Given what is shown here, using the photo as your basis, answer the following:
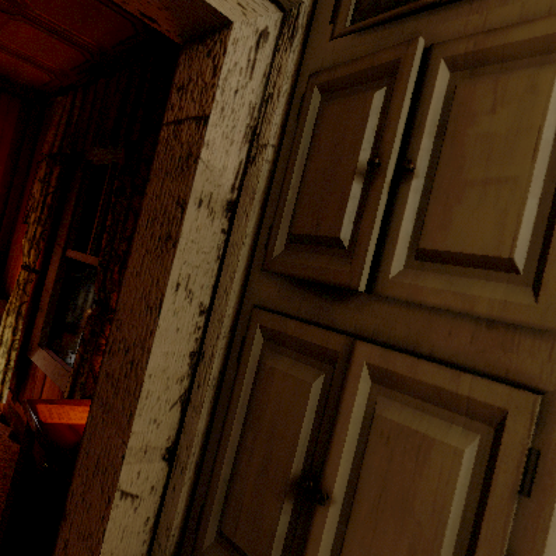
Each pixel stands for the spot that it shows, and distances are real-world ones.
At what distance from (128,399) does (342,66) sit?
89 centimetres

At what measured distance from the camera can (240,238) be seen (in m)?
1.09

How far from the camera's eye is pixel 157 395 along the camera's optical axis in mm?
1023

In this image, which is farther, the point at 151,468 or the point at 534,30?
the point at 151,468

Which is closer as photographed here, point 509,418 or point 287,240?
point 509,418

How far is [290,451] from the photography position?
2.91ft

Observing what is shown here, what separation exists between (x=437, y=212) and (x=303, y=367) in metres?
0.39

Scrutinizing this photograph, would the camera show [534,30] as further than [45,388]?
No

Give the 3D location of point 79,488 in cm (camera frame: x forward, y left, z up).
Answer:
(110, 50, -53)

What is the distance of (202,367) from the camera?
1087 mm

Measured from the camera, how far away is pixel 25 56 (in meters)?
3.57

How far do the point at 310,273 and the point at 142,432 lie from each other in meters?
0.53

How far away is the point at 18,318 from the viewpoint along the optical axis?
3312 millimetres

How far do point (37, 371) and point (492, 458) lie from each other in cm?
336

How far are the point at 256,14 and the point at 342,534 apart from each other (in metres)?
1.11

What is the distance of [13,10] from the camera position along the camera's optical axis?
2.84 meters

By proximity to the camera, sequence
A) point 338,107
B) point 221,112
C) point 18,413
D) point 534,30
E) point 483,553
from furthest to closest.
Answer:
1. point 18,413
2. point 221,112
3. point 338,107
4. point 534,30
5. point 483,553

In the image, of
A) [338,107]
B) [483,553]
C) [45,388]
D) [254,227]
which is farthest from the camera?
[45,388]

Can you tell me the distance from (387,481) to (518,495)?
19cm

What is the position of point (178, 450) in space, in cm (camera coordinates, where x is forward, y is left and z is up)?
(109, 25, -42)

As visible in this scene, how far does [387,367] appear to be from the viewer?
773 millimetres

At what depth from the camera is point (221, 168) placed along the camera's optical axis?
41.5 inches

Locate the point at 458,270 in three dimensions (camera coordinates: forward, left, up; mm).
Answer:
(749, -291, 12)
